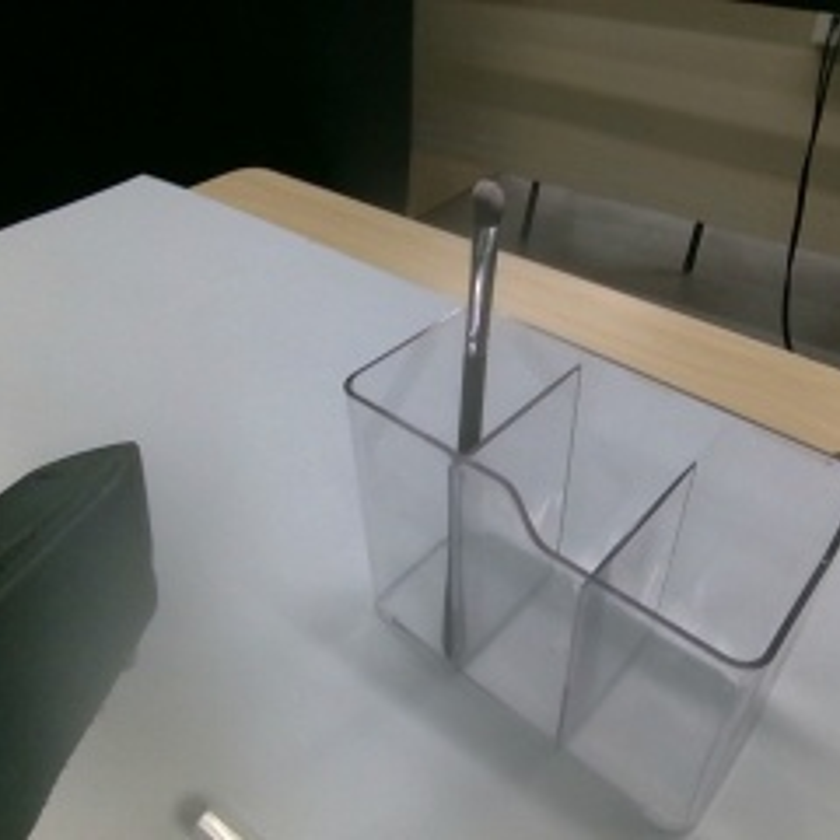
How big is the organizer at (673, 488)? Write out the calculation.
True size ≈ 12.5 cm
Edges: (355, 453), (783, 660)
Size in pixels = √((783 − 355)² + (660 − 453)²) = 475 px
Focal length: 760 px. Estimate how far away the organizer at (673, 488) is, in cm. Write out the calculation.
Depth = focal length × true size / size in pixels = 760 × 12.5 / 475 = 20.0 cm
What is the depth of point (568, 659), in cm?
20.3
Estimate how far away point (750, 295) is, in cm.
175.7
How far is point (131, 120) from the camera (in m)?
0.959
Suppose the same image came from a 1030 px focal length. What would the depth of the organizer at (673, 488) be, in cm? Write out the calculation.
Depth = focal length × true size / size in pixels = 1030 × 12.5 / 475 = 27.1 cm
